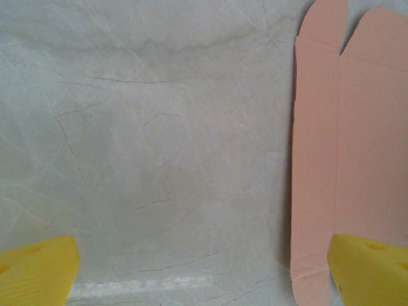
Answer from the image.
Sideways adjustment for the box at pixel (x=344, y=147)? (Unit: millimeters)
right by 103 millimeters
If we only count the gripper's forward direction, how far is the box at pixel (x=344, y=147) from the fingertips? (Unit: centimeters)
about 9.4 centimeters
